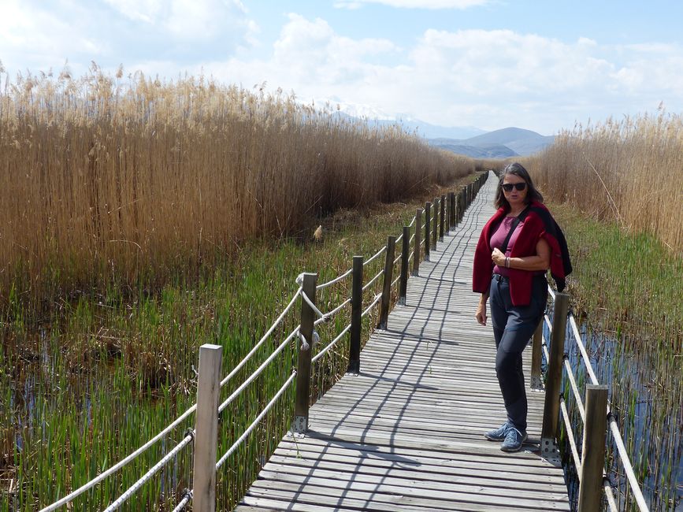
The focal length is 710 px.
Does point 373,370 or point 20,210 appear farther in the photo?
point 20,210

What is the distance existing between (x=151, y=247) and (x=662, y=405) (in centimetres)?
545

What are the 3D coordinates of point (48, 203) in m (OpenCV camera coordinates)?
(-2.96, -0.53, 7.17)

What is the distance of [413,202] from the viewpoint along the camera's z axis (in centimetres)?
2108

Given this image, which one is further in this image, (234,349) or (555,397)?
(234,349)

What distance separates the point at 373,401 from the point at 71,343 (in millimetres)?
2620

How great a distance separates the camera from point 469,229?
17547 millimetres

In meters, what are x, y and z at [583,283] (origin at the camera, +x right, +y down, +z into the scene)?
(3.22, 0.37, 9.45)

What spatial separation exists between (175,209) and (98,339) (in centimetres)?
294

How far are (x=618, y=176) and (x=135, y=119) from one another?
1045 cm

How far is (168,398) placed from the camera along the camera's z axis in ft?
14.0

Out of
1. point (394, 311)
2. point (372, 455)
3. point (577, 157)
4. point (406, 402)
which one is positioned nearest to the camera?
point (372, 455)

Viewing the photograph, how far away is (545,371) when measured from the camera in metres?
6.11

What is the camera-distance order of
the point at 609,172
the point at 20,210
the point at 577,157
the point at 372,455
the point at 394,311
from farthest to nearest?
1. the point at 577,157
2. the point at 609,172
3. the point at 394,311
4. the point at 20,210
5. the point at 372,455

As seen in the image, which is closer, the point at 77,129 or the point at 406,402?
the point at 406,402

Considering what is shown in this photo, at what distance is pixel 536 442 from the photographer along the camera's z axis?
173 inches

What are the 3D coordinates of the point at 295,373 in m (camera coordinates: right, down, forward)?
(-0.30, 0.77, 4.62)

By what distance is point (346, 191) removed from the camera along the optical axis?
16.2 metres

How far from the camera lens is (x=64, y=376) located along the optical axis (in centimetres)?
503

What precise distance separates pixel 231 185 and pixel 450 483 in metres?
6.75

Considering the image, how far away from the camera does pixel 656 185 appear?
38.5 feet

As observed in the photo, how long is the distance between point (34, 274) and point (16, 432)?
270cm

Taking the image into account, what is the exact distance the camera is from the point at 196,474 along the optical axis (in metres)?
2.94
